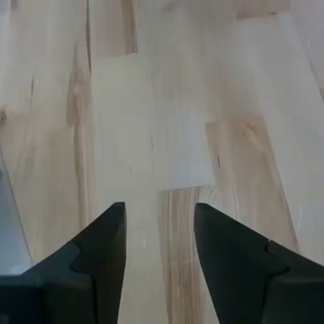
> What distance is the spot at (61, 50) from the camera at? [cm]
~26.8 centimeters.
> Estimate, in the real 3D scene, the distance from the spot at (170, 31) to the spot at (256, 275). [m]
~0.242 meters.
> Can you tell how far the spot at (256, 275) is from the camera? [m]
~0.065 meters.
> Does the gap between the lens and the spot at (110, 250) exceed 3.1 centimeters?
Yes.
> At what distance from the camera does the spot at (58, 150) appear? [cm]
~23.1 centimeters.
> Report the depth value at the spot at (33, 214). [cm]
~21.4 centimeters.
